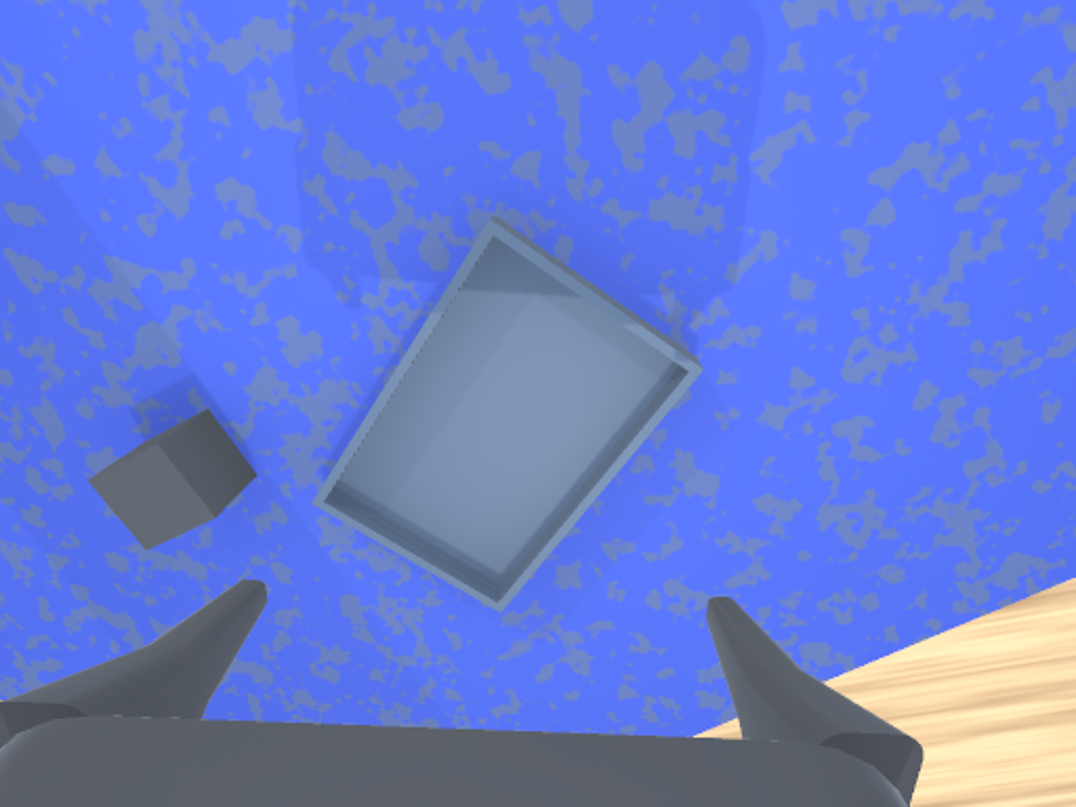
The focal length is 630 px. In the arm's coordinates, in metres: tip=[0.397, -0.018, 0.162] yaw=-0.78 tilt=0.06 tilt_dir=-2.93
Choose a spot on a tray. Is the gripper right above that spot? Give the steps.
Tray: pixel (505, 419)
Where the gripper would land: (518, 432)
Error right in the picture ≈ -0.005 m
Error up in the picture ≈ 0.005 m
Picture right, in the arm's axes = (cos(yaw), sin(yaw)) = (cos(-0.78), sin(-0.78)) = (0.711, -0.703)
Picture up, in the arm's axes = (-sin(yaw), cos(yaw)) = (0.703, 0.711)
Move = error right × picture right + error up × picture up = -0.005 × (0.711, -0.703) + 0.005 × (0.703, 0.711) = (0.000, 0.007) m
Goal = tip + move = (0.397, -0.018) + (0.000, 0.007) = (0.397, -0.011) m
Length of the move = √(0.000² + 0.007²) = 0.007 m
Lined up (within 0.02 m)? 0.007 < 0.02, so yes
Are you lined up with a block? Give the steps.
Block: pixel (175, 480)
Where the gripper would land: (518, 432)
Error right in the picture ≈ -0.112 m
Error up in the picture ≈ -0.011 m
Picture right, in the arm's axes = (cos(yaw), sin(yaw)) = (cos(-0.78), sin(-0.78)) = (0.711, -0.703)
Picture up, in the arm's axes = (-sin(yaw), cos(yaw)) = (0.703, 0.711)
Move = error right × picture right + error up × picture up = -0.112 × (0.711, -0.703) + (-0.011) × (0.703, 0.711) = (-0.087, 0.071) m
Goal = tip + move = (0.397, -0.018) + (-0.087, 0.071) = (0.310, 0.053) m
Length of the move = √((-0.087)² + 0.071²) = 0.112 m
Lined up (within 0.02 m)? 0.112 ≥ 0.02, so no
